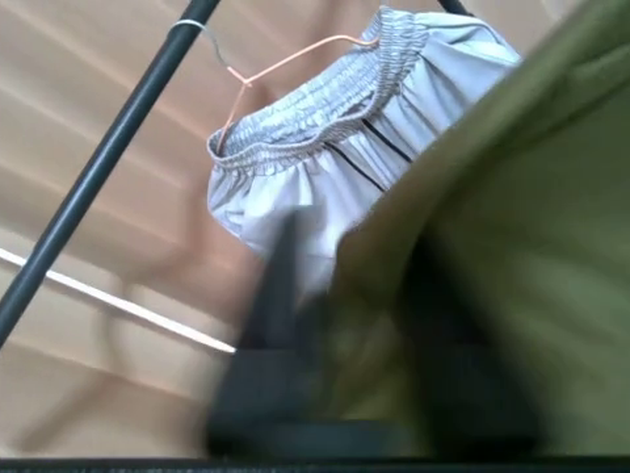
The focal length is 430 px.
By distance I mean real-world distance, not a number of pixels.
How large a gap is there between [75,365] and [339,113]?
53.0 centimetres

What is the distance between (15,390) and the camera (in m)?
0.569

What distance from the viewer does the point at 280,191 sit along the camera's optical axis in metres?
0.543

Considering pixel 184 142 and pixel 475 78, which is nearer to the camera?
pixel 475 78

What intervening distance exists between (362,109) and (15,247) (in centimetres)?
44.2

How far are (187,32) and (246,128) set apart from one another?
12.7 centimetres

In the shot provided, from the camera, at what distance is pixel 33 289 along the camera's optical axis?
1.295 feet

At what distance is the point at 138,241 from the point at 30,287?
0.776 ft

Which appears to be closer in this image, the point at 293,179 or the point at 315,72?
the point at 293,179

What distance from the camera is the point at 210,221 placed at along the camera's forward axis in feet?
2.179

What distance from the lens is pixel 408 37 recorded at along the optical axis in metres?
0.390

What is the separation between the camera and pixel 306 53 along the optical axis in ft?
2.340

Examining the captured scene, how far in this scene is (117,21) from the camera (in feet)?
1.788

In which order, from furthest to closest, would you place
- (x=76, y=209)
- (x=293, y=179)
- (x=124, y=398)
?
(x=124, y=398) → (x=293, y=179) → (x=76, y=209)

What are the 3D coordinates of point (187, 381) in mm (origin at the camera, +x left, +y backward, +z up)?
(217, -720, -243)

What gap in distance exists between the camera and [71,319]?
1.886ft

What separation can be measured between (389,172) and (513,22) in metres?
0.661

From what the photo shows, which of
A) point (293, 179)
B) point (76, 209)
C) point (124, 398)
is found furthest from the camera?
point (124, 398)

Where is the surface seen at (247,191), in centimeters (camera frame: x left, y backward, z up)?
(8.9, -55.6, 5.8)

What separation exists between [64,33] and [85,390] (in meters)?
0.496

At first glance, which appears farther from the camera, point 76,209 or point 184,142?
point 184,142

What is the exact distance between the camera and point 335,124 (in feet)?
1.502

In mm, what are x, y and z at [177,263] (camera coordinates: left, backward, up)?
(214, -665, -42)
